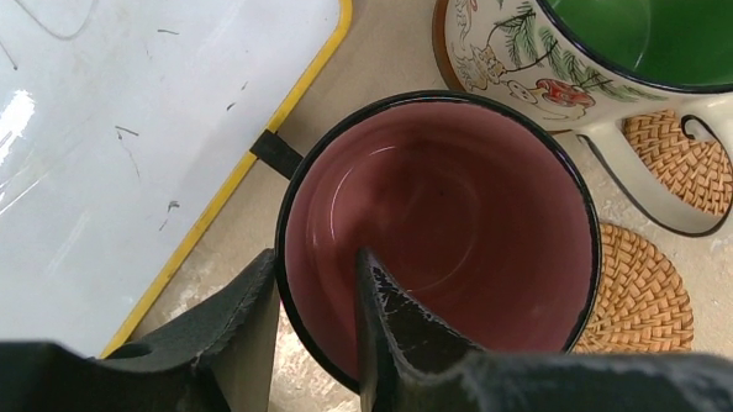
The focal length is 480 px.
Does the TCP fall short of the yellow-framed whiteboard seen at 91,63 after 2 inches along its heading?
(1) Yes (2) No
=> 1
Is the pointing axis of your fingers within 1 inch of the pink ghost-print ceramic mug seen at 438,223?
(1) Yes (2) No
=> 2
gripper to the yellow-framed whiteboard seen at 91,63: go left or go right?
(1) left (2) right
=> 1
